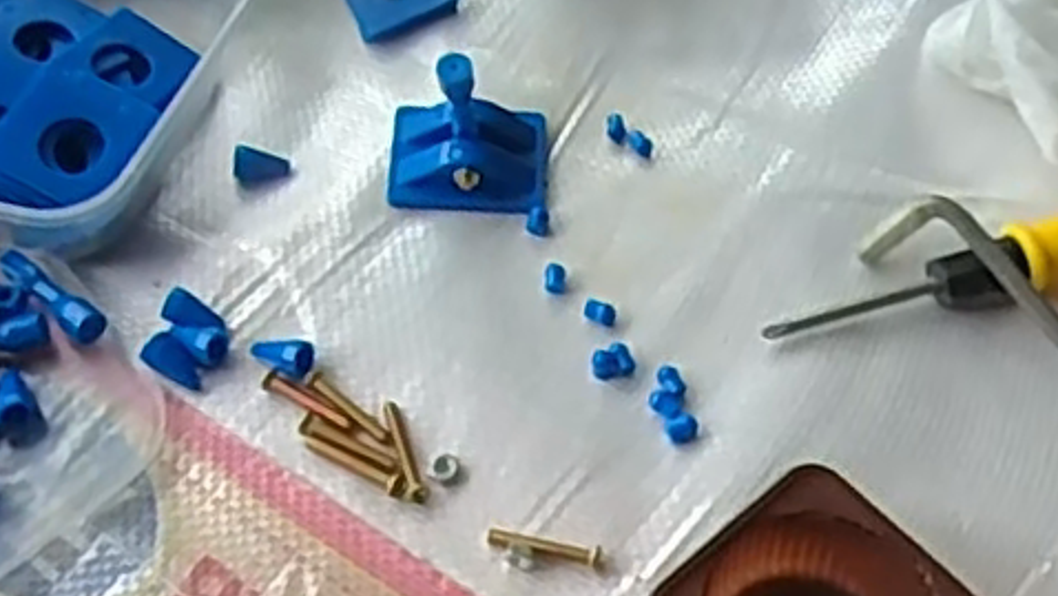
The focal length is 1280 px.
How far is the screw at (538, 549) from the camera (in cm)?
29.1
